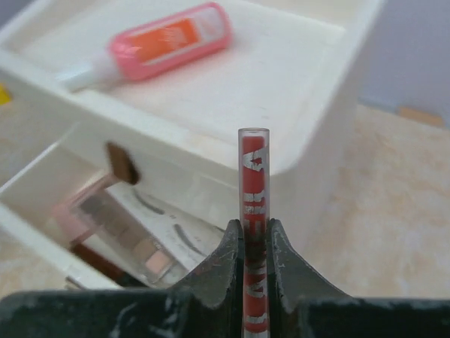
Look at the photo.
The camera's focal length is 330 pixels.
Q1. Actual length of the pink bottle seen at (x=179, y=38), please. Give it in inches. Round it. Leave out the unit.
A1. 5

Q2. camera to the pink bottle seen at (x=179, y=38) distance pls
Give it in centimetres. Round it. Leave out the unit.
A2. 23

